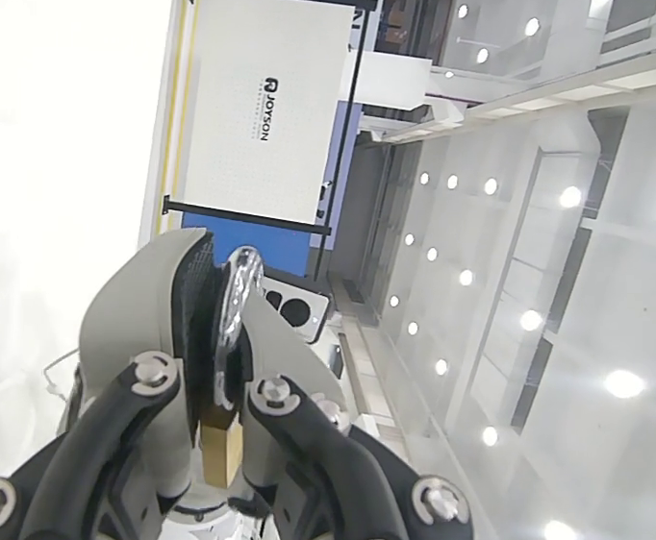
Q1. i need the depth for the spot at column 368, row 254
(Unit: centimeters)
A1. Estimated at 1004.9cm.

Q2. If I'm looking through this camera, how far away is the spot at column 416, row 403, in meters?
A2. The spot at column 416, row 403 sits about 9.024m away.

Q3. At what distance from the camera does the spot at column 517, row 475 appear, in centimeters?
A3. Estimated at 719.8cm.

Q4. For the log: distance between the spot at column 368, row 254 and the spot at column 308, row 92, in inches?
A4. I get 284.4in.

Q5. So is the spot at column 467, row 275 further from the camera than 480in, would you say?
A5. no

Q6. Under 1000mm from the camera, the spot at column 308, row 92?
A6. no

